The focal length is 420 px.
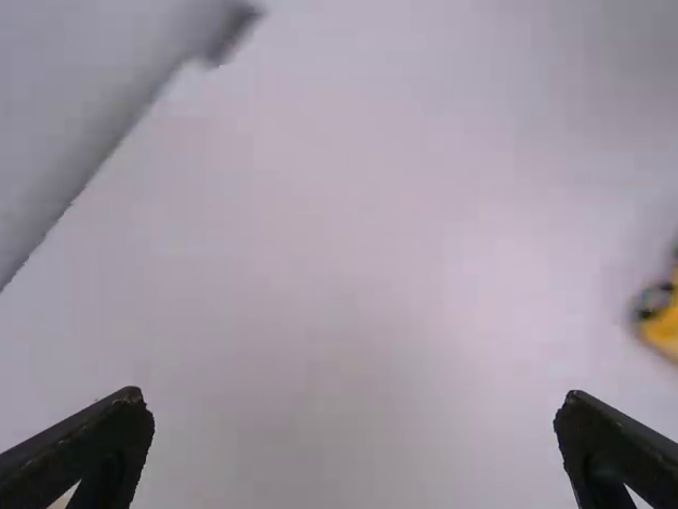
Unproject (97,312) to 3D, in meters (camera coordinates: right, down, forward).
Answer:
(-0.177, 0.043, 0.312)

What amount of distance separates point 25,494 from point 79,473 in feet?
0.04

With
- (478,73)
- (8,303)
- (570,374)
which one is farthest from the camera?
(8,303)

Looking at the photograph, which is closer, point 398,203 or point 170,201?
point 398,203

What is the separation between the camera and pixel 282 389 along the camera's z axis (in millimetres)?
283

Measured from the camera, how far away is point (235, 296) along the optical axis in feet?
0.98

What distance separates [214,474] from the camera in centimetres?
28.0

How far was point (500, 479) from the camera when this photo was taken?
0.835ft

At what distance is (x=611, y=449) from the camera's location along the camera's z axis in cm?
7.4

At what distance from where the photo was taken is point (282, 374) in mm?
284

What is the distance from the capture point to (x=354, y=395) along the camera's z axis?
0.903 ft

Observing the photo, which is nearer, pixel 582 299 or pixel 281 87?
pixel 582 299

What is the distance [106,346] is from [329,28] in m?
0.29

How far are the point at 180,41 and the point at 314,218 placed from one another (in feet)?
0.61

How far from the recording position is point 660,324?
0.24 metres

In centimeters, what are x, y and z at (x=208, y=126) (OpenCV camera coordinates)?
(-10.0, -9.8, 32.4)

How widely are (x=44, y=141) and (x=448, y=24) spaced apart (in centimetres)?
32.6

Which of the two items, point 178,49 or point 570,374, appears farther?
point 178,49

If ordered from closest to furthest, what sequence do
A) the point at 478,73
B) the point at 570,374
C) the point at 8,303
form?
the point at 570,374, the point at 478,73, the point at 8,303

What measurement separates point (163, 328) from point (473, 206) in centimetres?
23.3

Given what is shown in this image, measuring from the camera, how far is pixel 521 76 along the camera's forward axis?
294mm

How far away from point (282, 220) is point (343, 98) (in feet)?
0.33

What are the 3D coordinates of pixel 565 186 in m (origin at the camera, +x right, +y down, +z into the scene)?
(0.151, -0.045, 0.277)
